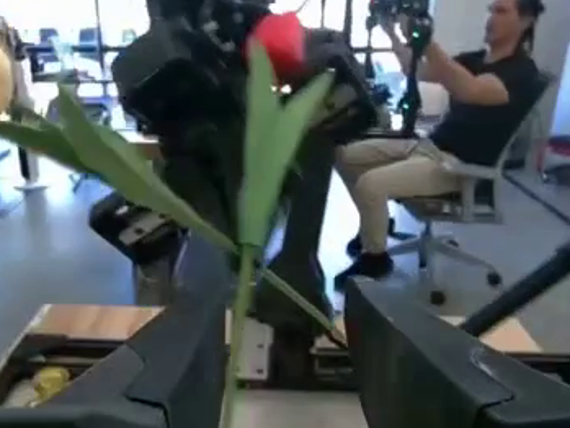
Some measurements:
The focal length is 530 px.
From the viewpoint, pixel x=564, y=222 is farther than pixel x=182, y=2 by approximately 3.5 m.
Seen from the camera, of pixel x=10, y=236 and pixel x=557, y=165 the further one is pixel x=557, y=165.
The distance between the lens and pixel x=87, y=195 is 3.8 m.
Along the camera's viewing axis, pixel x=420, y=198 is 2.7 m out.
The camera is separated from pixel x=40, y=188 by 3.8 m.
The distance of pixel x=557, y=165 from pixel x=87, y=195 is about 4.0 m.
